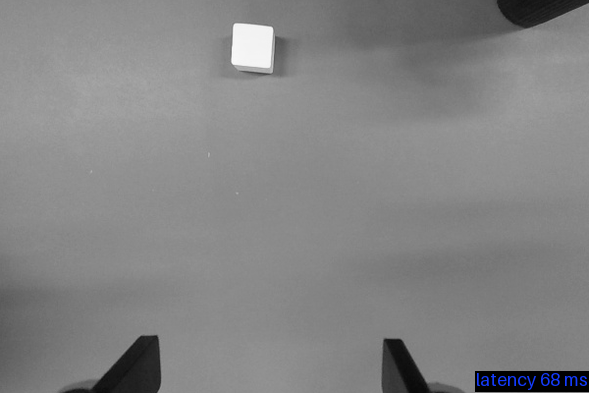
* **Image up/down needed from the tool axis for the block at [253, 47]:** Up
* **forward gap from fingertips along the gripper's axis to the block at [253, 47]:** 13 inches
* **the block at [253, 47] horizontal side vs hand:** Left
